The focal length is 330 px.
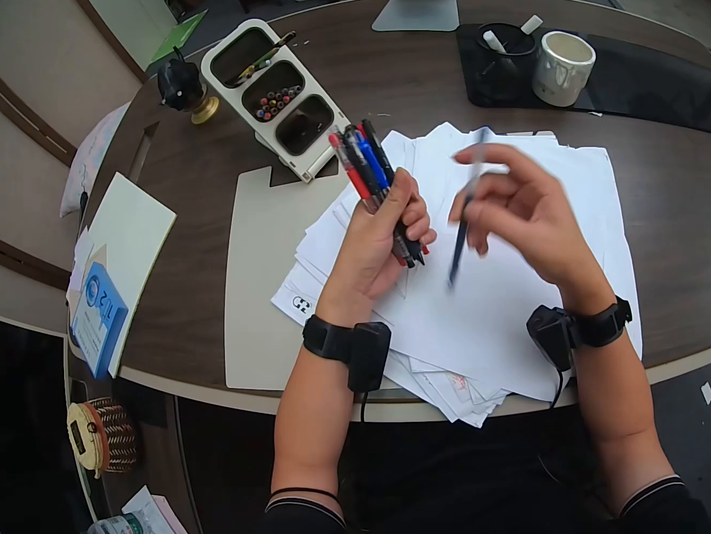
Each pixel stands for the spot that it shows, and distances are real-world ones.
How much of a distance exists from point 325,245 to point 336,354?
0.154 m

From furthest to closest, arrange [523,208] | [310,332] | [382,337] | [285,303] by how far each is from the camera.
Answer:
[285,303], [310,332], [382,337], [523,208]

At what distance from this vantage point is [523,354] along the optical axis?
0.316 m

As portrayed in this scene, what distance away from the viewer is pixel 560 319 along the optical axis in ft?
0.779

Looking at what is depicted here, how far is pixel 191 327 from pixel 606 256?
0.564 meters

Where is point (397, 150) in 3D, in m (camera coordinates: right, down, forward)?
(0.052, -0.155, 0.419)

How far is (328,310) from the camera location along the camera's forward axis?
315 mm

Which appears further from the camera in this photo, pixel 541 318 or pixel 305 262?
pixel 305 262

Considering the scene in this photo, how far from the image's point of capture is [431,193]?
0.390m

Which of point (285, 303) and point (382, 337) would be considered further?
point (285, 303)

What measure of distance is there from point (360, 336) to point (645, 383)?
0.302m

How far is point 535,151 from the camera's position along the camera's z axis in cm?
36.0

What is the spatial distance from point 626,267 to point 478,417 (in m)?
0.262

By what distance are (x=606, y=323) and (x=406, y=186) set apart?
21.3cm

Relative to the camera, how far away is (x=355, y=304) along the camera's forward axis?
1.027ft

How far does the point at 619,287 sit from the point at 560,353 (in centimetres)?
14.7

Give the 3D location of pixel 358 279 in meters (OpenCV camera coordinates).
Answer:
(0.003, 0.012, 0.305)

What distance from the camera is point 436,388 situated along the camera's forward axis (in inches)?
13.27

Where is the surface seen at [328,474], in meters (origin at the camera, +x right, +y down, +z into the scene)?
(-0.041, 0.224, 0.310)

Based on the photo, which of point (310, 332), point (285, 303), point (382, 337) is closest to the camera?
point (382, 337)

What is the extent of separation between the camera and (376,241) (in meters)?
0.292

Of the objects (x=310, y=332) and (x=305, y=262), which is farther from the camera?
(x=305, y=262)

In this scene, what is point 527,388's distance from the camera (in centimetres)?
30.8
